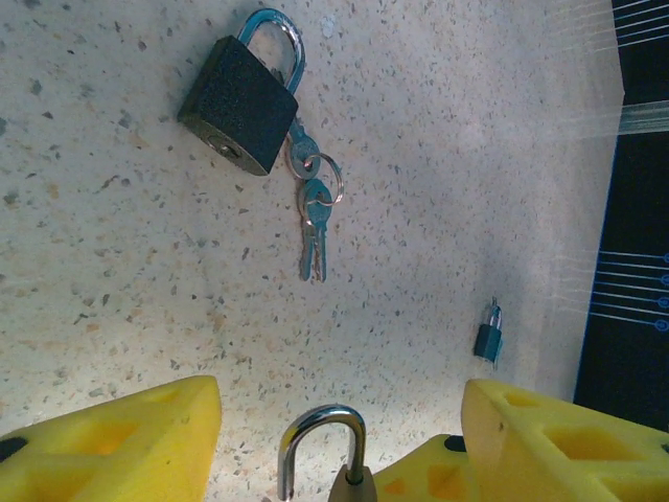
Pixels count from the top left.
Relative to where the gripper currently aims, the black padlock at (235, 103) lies 3.1 cm left and 5.7 cm up.
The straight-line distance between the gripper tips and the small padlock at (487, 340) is 23.4 cm.
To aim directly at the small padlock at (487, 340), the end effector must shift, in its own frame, down.
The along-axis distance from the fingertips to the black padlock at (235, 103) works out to 5.6 cm.
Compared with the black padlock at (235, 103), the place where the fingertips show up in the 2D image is lower.
